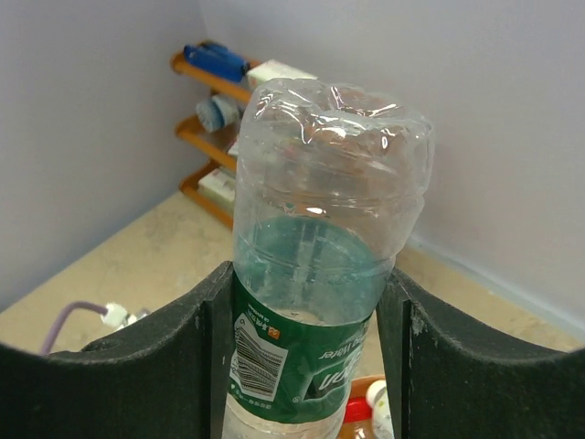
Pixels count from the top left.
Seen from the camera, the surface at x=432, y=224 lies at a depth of 29.0 inches.
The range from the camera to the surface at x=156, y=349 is 2.7 inches.
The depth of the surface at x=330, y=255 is 4.5 inches.
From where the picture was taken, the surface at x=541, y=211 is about 21.9 inches away.
